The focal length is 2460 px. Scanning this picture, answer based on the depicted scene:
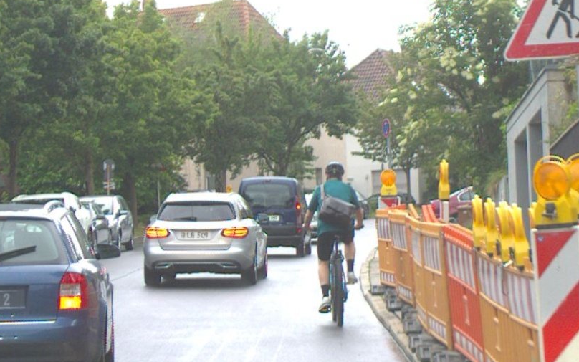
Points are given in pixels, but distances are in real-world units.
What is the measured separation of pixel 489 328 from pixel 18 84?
3584 centimetres

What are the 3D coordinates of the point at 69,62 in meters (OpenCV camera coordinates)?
(-5.49, -2.94, 61.19)

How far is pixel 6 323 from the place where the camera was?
16.9 m

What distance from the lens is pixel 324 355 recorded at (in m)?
22.0

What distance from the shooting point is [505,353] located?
57.0 feet

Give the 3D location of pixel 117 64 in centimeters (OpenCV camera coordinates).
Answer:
(-481, -326, 6880)

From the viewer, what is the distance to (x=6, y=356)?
1681 cm

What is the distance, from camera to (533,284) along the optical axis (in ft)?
49.1

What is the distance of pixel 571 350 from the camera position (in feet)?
42.6

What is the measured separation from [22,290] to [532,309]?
12.3 ft

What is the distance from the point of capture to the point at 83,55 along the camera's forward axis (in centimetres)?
6124

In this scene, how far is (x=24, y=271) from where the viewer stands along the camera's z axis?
16935 millimetres

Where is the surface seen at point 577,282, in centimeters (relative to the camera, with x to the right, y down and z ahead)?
(151, 53, 1298)

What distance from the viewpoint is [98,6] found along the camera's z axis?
68359mm

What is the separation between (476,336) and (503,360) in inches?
87.7
